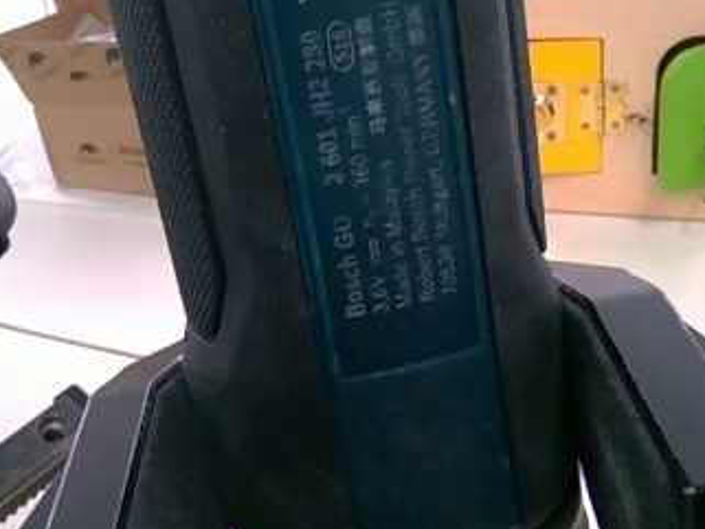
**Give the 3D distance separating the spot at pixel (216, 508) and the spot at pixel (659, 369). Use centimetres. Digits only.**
4.5

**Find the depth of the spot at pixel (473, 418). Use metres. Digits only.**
0.075

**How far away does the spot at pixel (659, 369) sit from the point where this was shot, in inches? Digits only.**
2.8

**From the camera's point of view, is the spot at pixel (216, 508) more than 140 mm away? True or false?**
False.

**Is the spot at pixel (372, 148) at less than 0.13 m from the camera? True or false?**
True.

